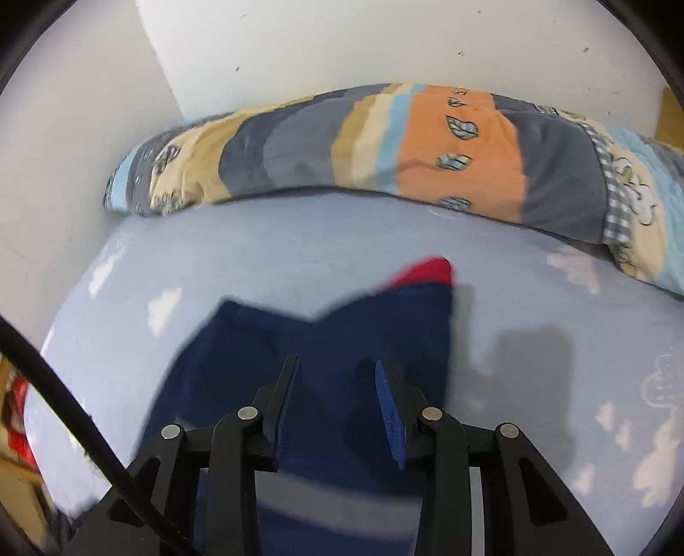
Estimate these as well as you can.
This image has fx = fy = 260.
What's the depth to point <158, 306>? Report lengths in cm. The depth is 32.3 cm.
From point <161, 105>, how far is point <267, 489>? Report lengths in cm. The distance is about 125.6 cm.
What's the camera's distance to point <508, 462>? Report lengths in cm. Estimated at 4.8 cm.
depth from camera for point <161, 105>
Report lengths in cm. Somewhere near 67.8 cm.
Any idea how far point <305, 254> is from point <508, 462>? Report lengths in cm. About 30.1 cm.
